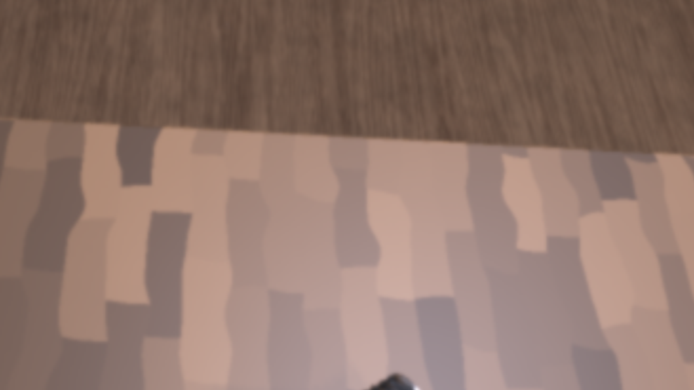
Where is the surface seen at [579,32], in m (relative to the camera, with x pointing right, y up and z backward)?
(0.420, 0.295, -1.651)

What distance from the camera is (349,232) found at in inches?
8.71

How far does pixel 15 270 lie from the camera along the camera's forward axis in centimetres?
20.1

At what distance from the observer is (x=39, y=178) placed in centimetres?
21.4

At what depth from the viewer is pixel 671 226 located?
24.0 cm

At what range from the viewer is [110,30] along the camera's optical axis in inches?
57.58

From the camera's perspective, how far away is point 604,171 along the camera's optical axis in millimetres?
246

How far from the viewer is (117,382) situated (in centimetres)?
19.1

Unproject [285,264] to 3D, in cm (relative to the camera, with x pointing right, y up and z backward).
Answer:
(-1.4, -1.6, -21.3)

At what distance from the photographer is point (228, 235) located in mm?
215

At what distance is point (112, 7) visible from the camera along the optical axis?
4.892 feet
